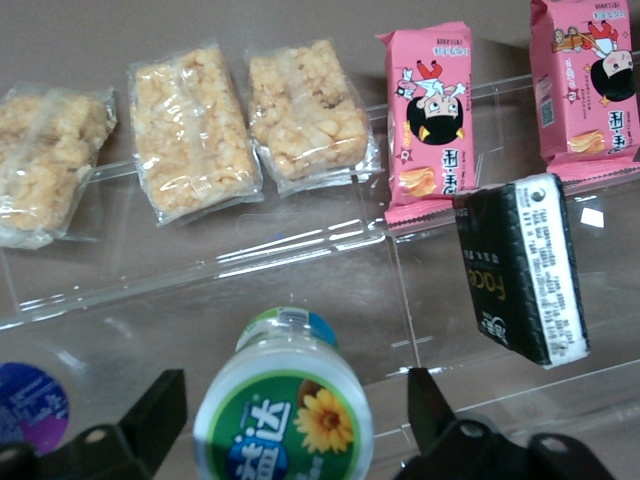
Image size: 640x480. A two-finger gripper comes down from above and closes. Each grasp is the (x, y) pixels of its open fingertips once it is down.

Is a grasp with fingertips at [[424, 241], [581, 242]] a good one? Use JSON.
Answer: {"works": true}

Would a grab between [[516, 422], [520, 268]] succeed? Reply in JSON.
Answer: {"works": false, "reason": "finger_hits_object"}

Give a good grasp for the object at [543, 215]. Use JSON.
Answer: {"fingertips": [[509, 170], [522, 362]]}

